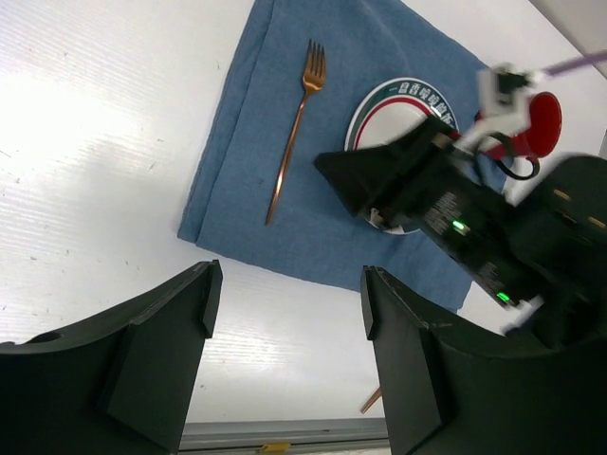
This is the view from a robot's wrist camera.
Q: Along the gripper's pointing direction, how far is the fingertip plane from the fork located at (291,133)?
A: The fork located at (291,133): 27 centimetres.
